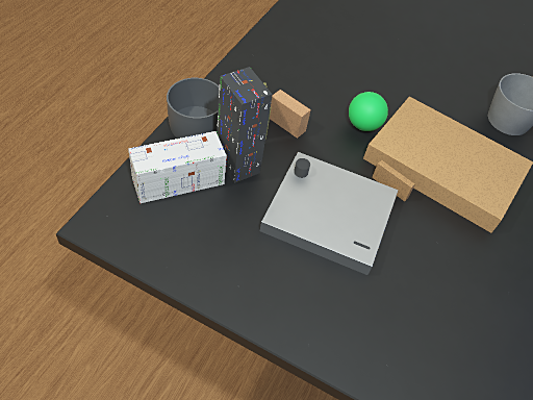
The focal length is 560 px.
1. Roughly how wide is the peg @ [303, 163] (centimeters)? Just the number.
2.3
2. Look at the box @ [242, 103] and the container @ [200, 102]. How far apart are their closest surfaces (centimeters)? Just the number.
3.0
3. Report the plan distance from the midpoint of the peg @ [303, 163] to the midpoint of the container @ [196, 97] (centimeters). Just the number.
20.3
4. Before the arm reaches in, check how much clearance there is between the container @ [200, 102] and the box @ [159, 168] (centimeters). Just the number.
3.7
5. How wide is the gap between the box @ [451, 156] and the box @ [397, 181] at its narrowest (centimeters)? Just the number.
1.6
